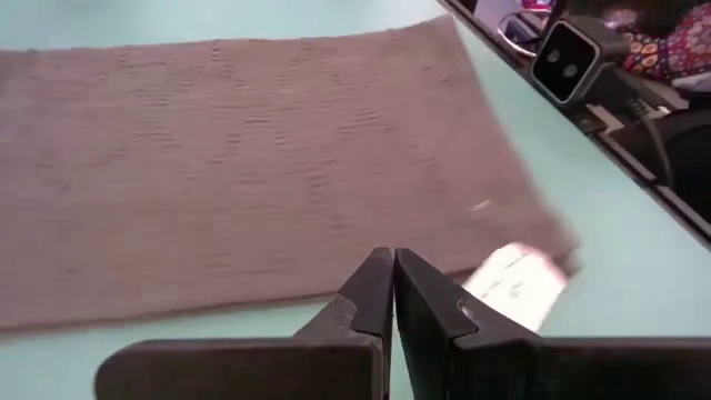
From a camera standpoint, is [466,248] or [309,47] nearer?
[466,248]

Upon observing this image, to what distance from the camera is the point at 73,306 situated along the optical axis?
0.165 meters

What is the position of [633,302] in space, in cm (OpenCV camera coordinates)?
(13.5, 4.9, 17.5)

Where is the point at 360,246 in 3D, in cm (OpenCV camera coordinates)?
(0.1, 2.2, 19.0)

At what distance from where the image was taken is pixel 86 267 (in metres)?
0.176

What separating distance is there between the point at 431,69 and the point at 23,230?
0.927 feet

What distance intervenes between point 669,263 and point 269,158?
23.0cm

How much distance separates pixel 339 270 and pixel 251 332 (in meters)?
0.050

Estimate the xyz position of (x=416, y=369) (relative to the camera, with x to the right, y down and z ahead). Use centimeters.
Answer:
(1.3, 3.7, 8.0)

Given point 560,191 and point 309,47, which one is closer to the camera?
point 560,191

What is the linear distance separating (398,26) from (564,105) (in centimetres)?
16.4

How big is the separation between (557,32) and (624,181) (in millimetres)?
110

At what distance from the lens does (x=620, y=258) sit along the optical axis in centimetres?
19.0

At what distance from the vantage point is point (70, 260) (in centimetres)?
17.8

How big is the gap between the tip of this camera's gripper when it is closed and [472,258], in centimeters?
9.3

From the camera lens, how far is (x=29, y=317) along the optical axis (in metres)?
0.161

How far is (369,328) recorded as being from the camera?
61mm

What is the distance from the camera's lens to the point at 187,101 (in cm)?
25.2

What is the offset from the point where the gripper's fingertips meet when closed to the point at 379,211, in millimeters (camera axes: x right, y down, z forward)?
(2, -14, 93)

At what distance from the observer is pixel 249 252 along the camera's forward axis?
184 mm

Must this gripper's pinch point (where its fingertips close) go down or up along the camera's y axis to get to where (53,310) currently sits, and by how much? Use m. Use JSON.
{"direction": "down", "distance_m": 0.030}

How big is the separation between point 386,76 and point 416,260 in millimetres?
217

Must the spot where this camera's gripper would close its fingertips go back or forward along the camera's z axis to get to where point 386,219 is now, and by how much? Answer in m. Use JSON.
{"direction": "forward", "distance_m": 0.091}

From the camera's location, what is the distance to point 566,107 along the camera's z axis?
0.253m
